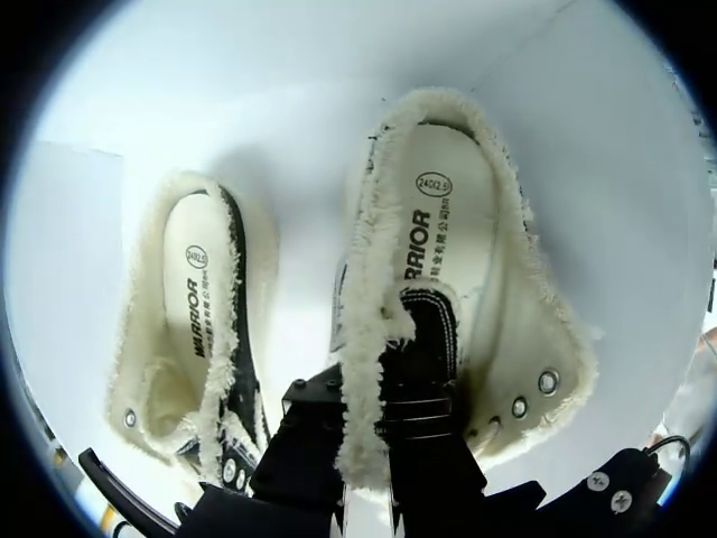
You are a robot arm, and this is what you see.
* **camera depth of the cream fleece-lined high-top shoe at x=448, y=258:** 11.2 cm
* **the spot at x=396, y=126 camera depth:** 8.3 cm
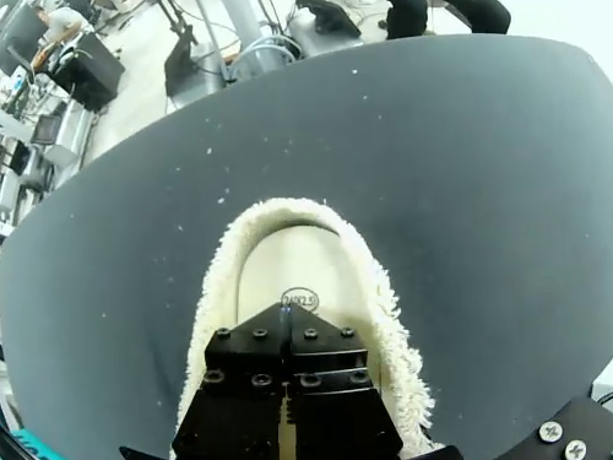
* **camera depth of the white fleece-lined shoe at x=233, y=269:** 10.9 cm
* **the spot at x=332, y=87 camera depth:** 16.9 cm
